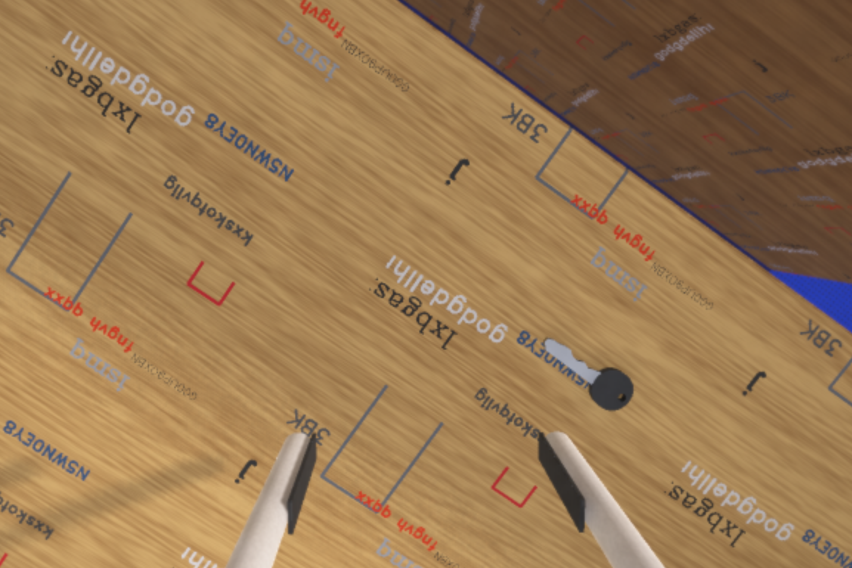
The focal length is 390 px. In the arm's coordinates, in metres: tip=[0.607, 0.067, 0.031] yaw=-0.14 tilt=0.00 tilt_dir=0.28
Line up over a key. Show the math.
Key: at (598, 381)
Spot straight below the gripper: (416, 365)
Error right in the picture ≈ 0.088 m
Error up in the picture ≈ -0.006 m
Picture right, in the arm's axes = (cos(yaw), sin(yaw)) = (cos(-0.14), sin(-0.14)) = (0.990, -0.140)
Picture up, in the arm's axes = (-sin(yaw), cos(yaw)) = (0.140, 0.990)
Move = error right * picture right + error up * picture up = 0.088 * (0.990, -0.140) + (-0.006) * (0.140, 0.990) = (0.086, -0.018) m
Goal = tip + move = (0.607, 0.067) + (0.086, -0.018) = (0.693, 0.049) m
Distance to move = sqrt(0.086^2 + (-0.018)^2) = 0.088 m
Lined up already (within 0.02 m)? 0.088 >= 0.02, so no
